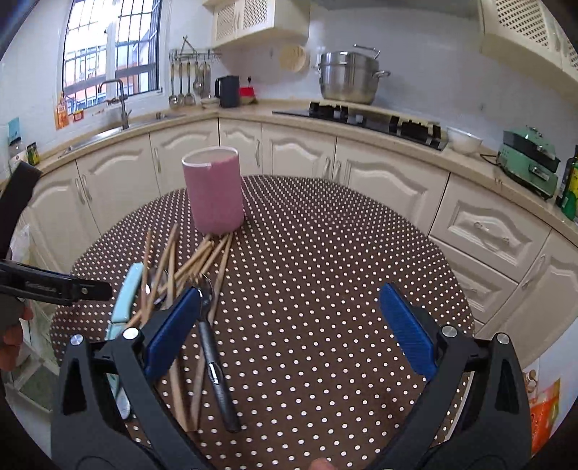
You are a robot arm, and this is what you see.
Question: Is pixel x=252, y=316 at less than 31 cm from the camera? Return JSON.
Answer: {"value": true}

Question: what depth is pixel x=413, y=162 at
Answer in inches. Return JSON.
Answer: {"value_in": 22.7}

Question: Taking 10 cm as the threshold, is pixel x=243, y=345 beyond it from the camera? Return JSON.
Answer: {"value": true}

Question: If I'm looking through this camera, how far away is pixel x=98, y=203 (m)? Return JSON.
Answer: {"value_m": 0.815}

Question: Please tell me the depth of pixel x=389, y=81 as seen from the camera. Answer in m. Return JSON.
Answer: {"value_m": 0.943}

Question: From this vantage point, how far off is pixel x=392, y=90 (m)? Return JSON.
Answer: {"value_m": 0.958}

